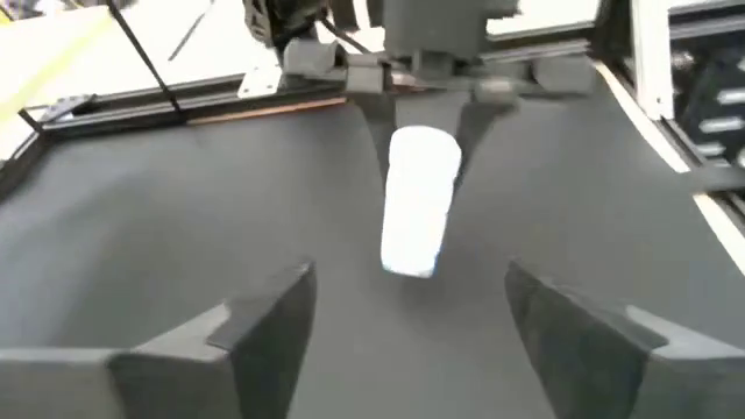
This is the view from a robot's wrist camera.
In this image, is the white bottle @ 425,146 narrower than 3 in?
yes

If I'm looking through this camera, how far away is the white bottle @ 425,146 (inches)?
8.7 in from the camera.

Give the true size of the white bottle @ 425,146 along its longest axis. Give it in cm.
Roughly 9.4 cm at its longest.

